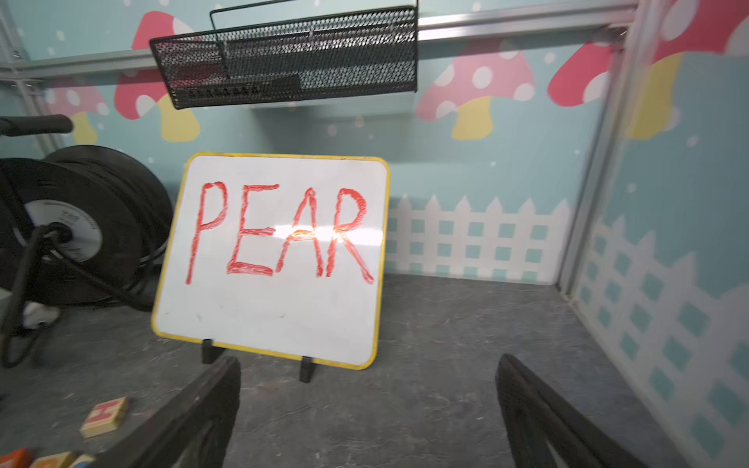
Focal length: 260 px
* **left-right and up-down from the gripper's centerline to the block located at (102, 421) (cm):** 30.8 left and 23.5 down
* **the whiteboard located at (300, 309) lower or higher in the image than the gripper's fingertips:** higher
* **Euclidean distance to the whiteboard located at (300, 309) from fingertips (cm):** 30.2
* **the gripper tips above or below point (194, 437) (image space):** above
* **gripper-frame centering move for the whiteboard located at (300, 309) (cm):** 10.0 left and 17.8 down
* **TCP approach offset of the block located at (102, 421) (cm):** 11.1
